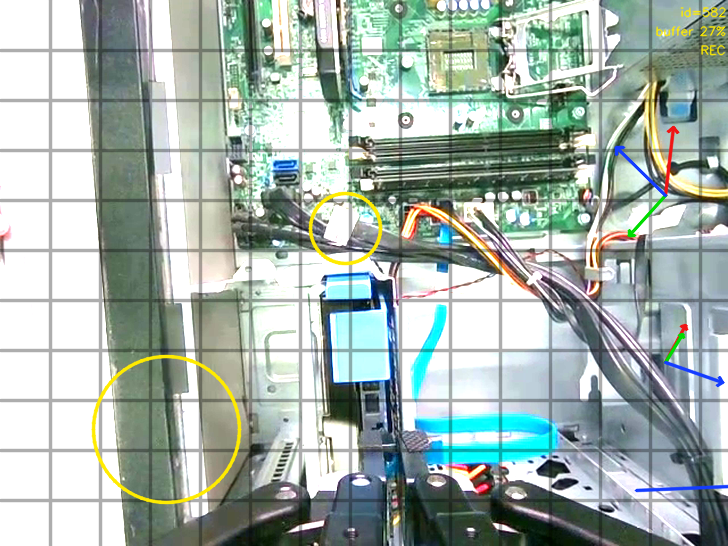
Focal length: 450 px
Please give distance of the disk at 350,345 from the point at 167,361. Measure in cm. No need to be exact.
6 cm or so.
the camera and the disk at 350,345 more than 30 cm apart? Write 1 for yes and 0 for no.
0
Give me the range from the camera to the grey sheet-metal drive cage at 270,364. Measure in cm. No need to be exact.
That's 32 cm.
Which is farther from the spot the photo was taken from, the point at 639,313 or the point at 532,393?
Farther: the point at 532,393
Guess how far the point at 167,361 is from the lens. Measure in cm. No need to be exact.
15 cm, roughly.
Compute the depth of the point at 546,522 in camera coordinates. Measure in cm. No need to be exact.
That's 10 cm.
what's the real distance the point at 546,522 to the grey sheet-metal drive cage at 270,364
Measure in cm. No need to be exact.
The distance is about 25 cm.
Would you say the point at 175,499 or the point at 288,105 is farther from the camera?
The point at 288,105.
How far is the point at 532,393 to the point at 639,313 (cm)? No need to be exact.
roughly 11 cm
